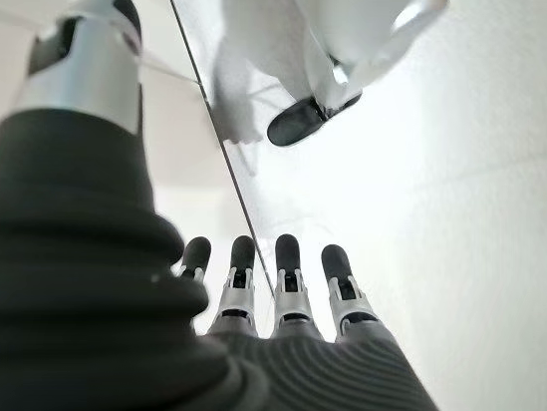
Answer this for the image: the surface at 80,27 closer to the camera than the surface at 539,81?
Yes.
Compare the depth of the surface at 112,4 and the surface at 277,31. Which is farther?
surface at 277,31
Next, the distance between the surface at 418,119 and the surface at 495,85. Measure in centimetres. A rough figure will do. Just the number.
13
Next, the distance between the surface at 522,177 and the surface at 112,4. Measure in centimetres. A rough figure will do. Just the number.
69
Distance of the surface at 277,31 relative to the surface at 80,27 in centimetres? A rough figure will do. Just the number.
54
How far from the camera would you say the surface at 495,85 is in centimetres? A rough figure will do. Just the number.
55
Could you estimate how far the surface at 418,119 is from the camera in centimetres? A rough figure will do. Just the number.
56
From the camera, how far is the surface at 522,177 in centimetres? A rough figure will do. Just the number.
58
